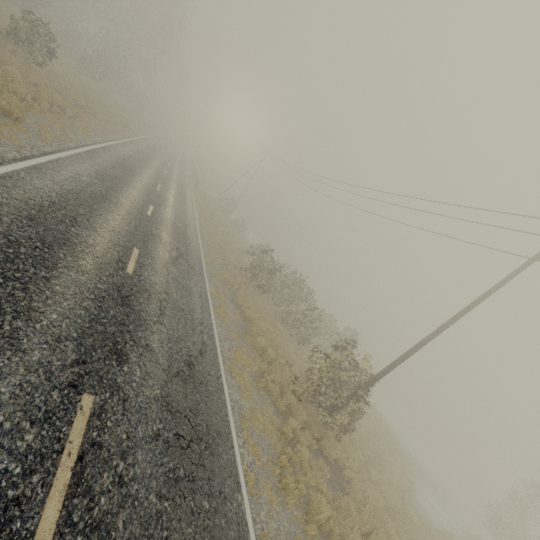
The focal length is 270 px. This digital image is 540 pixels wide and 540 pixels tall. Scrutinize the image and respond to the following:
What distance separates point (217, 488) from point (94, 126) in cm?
2099

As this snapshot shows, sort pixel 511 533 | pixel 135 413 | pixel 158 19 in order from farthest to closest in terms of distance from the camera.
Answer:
1. pixel 158 19
2. pixel 511 533
3. pixel 135 413

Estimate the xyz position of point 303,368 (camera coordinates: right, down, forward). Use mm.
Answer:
(1850, 5455, 14984)

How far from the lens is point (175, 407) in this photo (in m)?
5.52

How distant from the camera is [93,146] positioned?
541 inches

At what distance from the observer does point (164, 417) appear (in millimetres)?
5117

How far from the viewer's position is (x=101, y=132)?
1747 cm

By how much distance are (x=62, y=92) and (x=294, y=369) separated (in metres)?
20.4

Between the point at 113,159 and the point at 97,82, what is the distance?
25.5m

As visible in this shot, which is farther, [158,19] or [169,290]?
[158,19]

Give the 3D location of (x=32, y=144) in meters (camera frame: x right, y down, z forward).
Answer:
(-8.05, -4.25, 9.16)

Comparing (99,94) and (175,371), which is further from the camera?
(99,94)

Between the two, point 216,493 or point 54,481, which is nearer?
point 54,481

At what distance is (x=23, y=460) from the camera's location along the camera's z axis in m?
3.09

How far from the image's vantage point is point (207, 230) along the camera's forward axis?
73.3ft

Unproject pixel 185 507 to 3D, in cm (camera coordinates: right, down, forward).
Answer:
(-133, 372, 423)

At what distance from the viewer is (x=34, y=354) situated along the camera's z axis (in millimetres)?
4020

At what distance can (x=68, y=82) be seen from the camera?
736 inches

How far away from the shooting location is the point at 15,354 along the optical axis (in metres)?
3.82

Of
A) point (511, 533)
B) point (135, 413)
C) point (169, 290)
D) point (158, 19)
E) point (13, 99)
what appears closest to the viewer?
point (135, 413)
